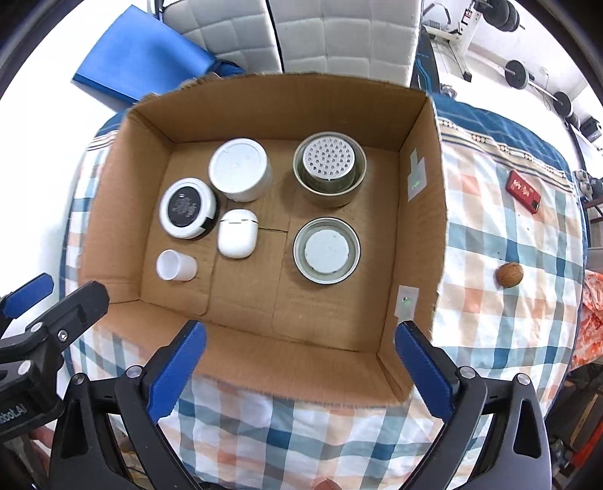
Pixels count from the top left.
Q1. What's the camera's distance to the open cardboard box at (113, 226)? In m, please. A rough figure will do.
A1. Estimated at 0.21 metres.

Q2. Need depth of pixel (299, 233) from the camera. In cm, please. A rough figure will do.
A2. About 22 centimetres from the camera.

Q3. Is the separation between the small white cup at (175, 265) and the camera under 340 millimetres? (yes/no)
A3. Yes

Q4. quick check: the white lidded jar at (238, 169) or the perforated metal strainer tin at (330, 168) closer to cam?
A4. The perforated metal strainer tin is nearer the lens.

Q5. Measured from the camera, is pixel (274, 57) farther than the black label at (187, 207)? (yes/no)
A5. Yes

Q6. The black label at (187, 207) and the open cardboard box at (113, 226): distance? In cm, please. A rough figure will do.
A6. Just about 10 centimetres.

